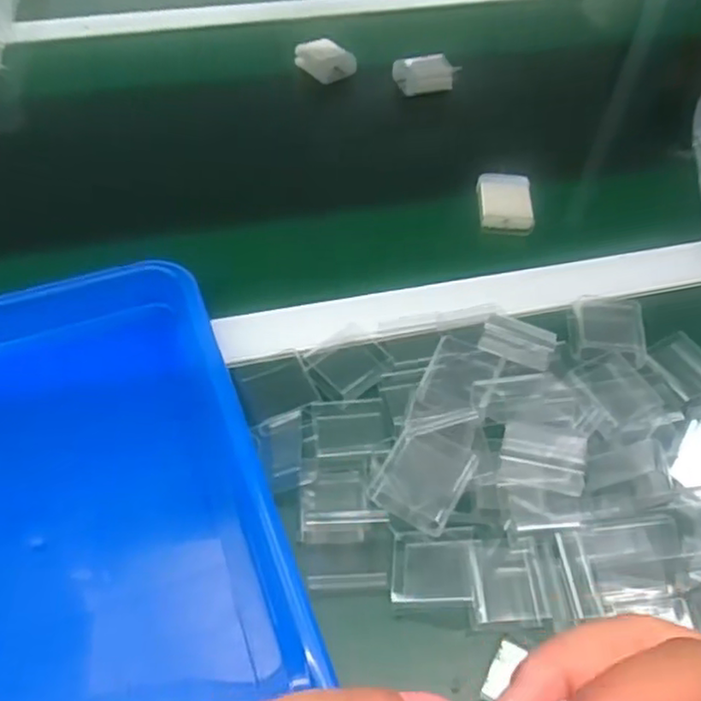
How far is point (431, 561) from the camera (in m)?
0.364
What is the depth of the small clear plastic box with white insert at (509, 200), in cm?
55.1
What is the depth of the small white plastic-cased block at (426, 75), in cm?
65.6
